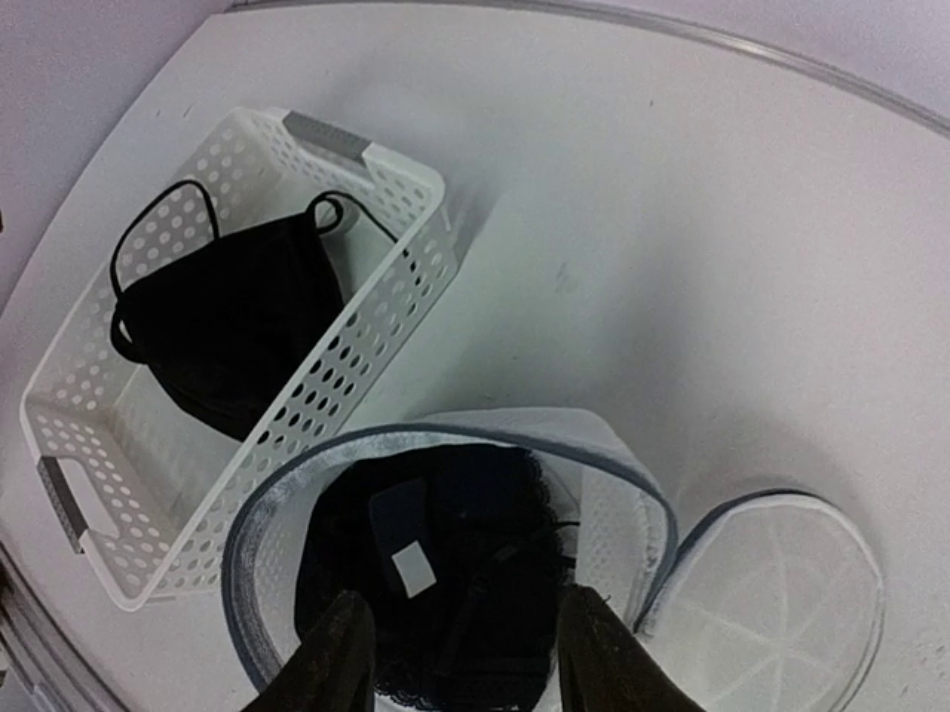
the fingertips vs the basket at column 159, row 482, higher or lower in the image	lower
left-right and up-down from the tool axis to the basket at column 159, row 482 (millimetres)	left: 227; down: 139
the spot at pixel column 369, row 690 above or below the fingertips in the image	below
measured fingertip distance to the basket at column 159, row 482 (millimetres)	327
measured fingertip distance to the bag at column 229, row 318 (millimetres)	255
